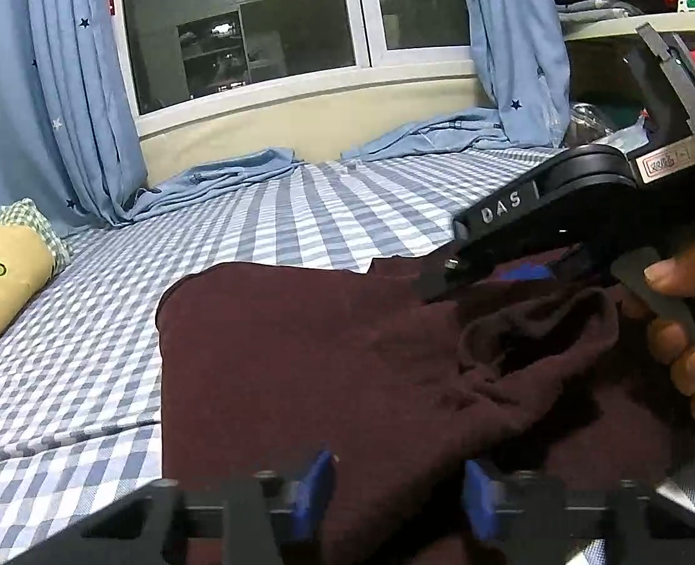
distance from camera to the point at x=517, y=392 (meters): 0.149
measured depth of the point at x=71, y=173 (meters): 1.185
range the point at x=422, y=66 to the point at x=127, y=505 (meters): 1.584
far object the point at x=422, y=66 vs the point at x=694, y=524: point at x=422, y=66
nearest pick (the point at x=15, y=380, the point at x=127, y=505): point at x=127, y=505
est. distance the point at x=15, y=380 to the point at x=517, y=392 (meters): 0.530
camera depth of the point at x=82, y=308 (meters): 0.609
true distance the point at x=71, y=173 to the point at x=82, y=308 (meters): 0.812
